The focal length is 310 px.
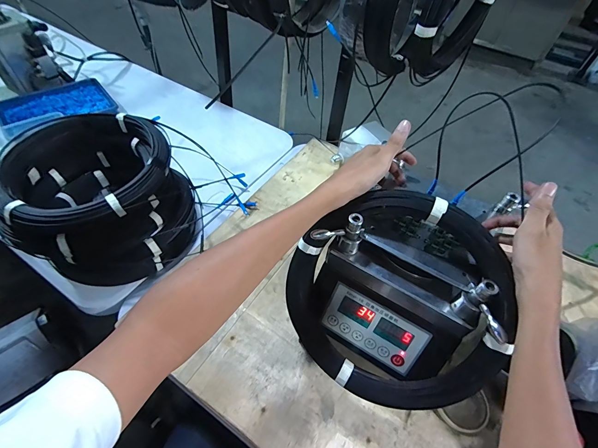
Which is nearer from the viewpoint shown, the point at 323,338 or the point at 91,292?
the point at 323,338

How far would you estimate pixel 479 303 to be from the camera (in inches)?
14.83

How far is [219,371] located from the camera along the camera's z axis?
0.56 meters

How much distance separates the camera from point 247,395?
1.766 ft

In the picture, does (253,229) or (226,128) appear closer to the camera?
(253,229)

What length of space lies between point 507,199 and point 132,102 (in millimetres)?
1225

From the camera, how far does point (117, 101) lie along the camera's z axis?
112.1 cm

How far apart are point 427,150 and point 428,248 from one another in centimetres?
187.6

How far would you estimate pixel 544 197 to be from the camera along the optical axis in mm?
365

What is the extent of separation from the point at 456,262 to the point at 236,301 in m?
0.29

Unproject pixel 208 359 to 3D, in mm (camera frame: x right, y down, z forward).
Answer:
(-165, 248, 570)

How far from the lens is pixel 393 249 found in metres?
0.42

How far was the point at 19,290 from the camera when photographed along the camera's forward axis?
154.4 cm

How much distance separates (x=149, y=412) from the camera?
110.1 cm

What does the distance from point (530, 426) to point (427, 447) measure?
0.29 meters

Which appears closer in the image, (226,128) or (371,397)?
(371,397)

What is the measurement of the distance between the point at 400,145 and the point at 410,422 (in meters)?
0.46

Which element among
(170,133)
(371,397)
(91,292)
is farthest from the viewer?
(170,133)

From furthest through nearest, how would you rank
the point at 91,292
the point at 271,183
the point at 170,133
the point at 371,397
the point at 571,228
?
the point at 571,228, the point at 170,133, the point at 271,183, the point at 91,292, the point at 371,397

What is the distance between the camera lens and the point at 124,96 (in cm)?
115.6

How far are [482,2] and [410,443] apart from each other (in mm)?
923

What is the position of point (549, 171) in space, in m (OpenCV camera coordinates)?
(1.674, -0.353, 2.082)

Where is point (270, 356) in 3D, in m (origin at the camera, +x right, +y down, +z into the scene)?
(-0.054, 0.247, 0.582)
